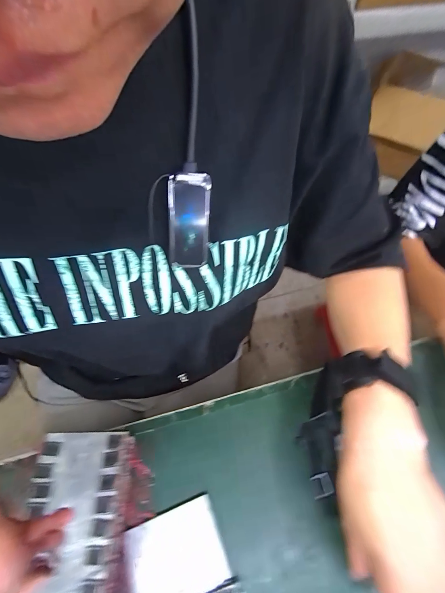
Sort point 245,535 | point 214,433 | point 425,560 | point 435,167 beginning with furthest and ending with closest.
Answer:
point 435,167
point 214,433
point 245,535
point 425,560

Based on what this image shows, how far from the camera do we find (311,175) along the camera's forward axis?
229 millimetres

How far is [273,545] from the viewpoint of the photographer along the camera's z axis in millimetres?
251

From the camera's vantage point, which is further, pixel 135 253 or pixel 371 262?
pixel 371 262

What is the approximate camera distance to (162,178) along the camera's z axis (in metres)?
0.178

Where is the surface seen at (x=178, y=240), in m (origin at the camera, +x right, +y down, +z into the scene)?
(-0.031, -0.040, 0.196)

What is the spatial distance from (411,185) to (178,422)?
1.748 ft

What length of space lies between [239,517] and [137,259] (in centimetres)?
26.2

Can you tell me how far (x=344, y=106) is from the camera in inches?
7.90

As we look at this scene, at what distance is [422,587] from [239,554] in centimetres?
14.5

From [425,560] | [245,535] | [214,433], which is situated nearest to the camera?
[425,560]

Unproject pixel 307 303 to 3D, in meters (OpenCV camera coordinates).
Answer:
(0.361, 0.030, 1.157)

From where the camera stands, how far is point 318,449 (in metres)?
0.291

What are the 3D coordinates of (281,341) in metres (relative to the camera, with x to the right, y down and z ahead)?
(0.242, 0.186, 1.114)

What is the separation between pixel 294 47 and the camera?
17.2cm

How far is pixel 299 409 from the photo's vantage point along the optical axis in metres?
0.313

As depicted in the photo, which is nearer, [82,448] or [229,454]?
[82,448]

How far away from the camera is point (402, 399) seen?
8.35 inches

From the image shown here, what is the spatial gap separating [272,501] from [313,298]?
970 mm

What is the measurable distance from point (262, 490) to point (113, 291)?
24.3cm

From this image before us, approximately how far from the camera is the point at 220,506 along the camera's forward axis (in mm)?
269

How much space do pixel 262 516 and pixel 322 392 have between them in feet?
0.432

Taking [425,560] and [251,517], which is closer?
[425,560]
